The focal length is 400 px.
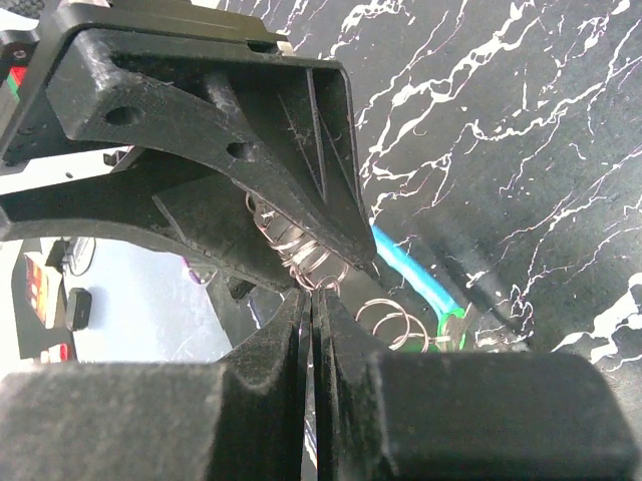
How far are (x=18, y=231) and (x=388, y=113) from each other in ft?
0.920

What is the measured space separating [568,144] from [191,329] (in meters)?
0.460

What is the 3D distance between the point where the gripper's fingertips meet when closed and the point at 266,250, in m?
0.045

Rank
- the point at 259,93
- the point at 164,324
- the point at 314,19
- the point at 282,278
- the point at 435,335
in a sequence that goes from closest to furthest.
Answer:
the point at 259,93 < the point at 282,278 < the point at 435,335 < the point at 314,19 < the point at 164,324

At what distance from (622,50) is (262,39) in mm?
221

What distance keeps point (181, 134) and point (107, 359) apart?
2.383 ft

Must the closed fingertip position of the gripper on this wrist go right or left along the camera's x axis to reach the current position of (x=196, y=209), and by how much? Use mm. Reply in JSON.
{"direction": "left", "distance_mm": 45}

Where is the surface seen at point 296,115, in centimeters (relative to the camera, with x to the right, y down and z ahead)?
(-0.9, -4.6, 14.0)

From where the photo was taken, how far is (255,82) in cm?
12.4

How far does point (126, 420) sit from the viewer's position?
30 millimetres

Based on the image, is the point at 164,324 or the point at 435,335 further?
the point at 164,324

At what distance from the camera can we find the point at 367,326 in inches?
13.12

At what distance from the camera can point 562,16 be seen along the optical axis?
251mm

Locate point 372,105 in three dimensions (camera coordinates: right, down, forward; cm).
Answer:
(4.5, -12.2, 34.6)

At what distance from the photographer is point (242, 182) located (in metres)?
0.124

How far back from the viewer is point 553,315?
9.51 inches

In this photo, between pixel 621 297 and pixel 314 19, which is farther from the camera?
pixel 314 19

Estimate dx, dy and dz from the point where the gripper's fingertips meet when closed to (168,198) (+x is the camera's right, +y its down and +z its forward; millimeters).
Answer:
(-54, -35, 9)

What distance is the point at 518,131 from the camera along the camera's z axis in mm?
263

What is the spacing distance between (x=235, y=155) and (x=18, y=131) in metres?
0.054

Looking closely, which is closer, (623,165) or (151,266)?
(623,165)

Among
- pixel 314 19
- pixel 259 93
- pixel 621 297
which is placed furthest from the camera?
pixel 314 19

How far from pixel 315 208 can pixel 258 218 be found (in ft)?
0.183

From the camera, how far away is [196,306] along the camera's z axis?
51.4cm

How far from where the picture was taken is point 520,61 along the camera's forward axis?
0.266 m

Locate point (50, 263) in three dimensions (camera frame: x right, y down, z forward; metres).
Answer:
(-0.630, 0.044, 0.908)

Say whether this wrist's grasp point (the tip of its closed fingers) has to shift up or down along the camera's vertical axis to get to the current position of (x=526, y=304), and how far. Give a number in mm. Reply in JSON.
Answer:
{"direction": "down", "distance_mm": 22}
